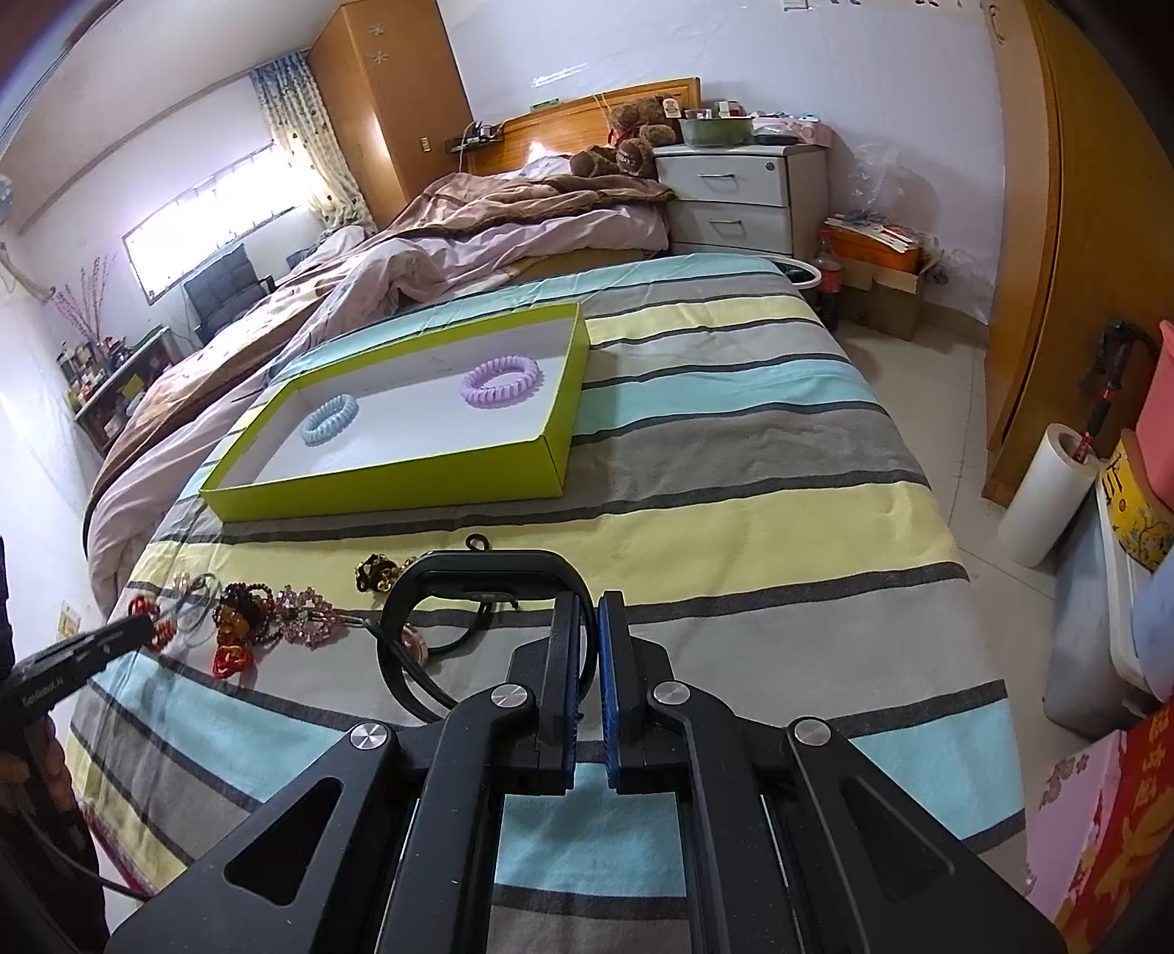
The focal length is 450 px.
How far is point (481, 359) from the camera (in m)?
0.32
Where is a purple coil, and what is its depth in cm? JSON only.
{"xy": [478, 392], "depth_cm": 27.6}
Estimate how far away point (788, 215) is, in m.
0.93
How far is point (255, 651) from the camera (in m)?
0.18
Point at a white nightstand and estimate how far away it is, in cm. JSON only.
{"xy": [756, 200], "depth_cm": 94.2}
